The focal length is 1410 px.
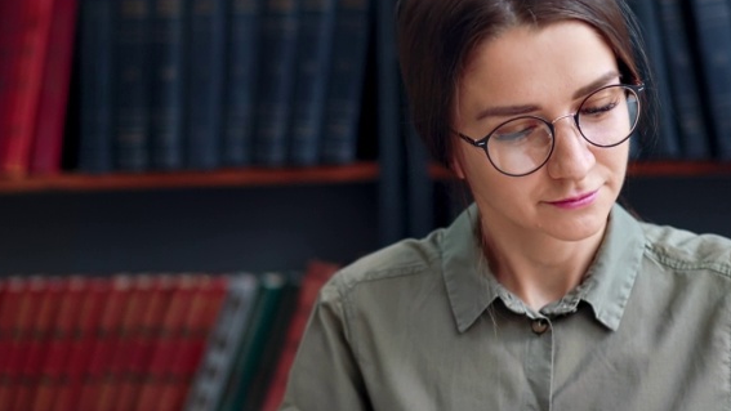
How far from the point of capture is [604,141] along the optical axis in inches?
51.3

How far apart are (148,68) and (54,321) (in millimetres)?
455

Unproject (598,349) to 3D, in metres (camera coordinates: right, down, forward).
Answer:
(0.23, 0.14, 1.38)

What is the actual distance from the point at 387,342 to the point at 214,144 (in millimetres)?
953

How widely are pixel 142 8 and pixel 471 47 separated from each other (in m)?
1.09

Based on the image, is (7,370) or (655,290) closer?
(655,290)

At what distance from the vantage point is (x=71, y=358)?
7.66ft

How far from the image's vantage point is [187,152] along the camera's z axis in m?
2.32

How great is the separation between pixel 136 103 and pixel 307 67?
0.95 feet

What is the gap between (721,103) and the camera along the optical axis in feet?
7.34

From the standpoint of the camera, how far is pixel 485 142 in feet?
4.32

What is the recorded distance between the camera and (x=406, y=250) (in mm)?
1499

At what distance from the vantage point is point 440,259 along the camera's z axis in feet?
4.83

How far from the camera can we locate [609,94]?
1.30 meters

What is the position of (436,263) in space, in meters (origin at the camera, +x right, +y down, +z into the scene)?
(0.07, 0.06, 1.47)

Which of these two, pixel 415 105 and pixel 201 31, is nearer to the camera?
pixel 415 105

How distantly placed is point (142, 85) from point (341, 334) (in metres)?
0.98

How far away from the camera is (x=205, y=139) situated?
230 cm

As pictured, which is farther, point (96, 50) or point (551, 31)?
point (96, 50)

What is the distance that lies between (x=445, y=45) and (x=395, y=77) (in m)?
0.89

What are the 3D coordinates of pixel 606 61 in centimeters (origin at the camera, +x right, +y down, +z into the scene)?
(22, -13, 133)
